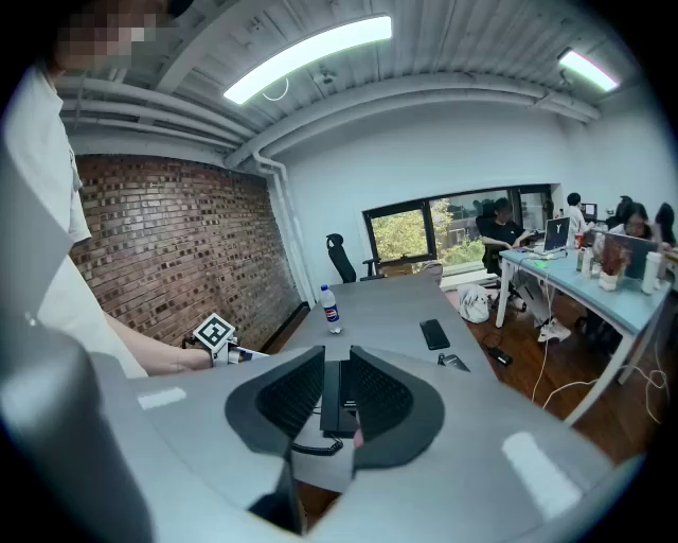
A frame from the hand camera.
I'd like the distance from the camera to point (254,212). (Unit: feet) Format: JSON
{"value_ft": 7}
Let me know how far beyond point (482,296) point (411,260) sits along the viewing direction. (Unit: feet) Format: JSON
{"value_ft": 3}
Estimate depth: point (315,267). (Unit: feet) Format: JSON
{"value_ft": 9}
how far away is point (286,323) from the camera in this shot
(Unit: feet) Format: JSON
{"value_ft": 8}
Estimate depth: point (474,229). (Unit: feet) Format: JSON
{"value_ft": 7}
